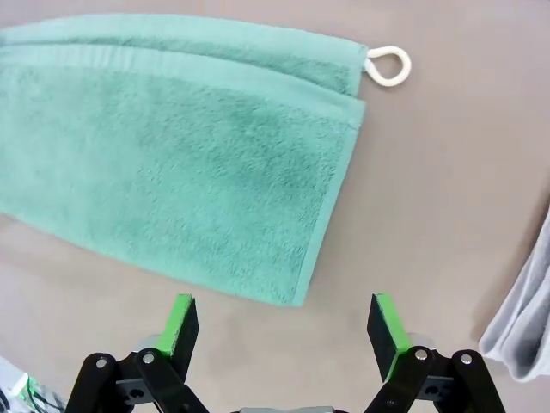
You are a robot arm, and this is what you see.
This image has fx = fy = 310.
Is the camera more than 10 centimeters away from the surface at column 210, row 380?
Yes
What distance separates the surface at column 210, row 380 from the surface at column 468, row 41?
About 34.7 centimeters
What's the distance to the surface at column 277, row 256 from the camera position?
About 21.6 centimeters
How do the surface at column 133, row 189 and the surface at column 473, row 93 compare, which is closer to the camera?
The surface at column 473, row 93
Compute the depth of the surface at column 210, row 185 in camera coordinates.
About 20.6 centimeters
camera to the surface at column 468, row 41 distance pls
About 16.5 centimeters
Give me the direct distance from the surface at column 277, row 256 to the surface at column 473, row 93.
About 18.0 centimeters
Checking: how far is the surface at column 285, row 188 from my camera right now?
About 20.3 centimeters
